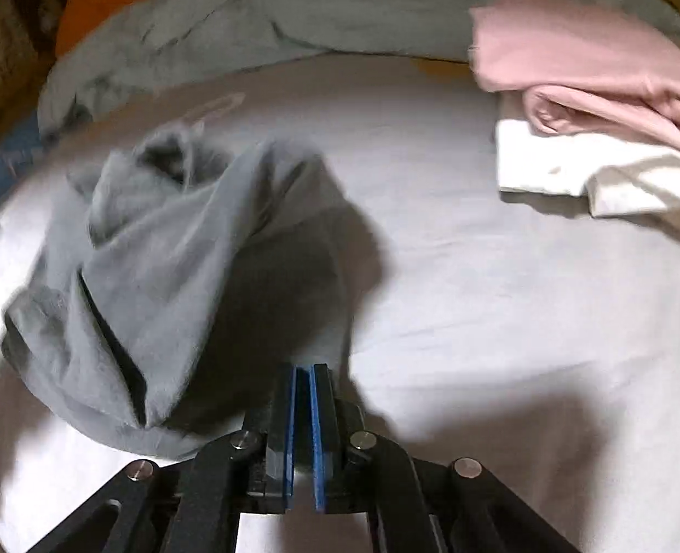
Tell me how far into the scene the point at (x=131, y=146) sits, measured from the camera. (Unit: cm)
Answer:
36.0
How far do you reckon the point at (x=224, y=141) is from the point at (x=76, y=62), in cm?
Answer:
62.6
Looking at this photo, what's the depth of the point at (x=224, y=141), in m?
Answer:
0.297
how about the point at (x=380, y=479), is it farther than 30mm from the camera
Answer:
yep
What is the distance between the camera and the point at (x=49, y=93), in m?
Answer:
0.491
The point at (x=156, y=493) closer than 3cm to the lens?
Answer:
nope
